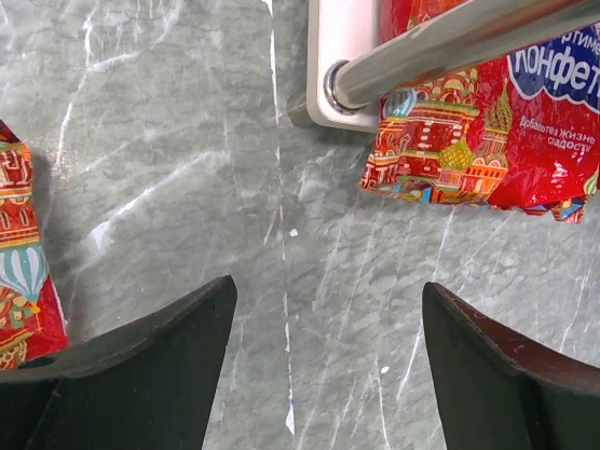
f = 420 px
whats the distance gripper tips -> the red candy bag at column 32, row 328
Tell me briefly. Close to 0.148 metres.
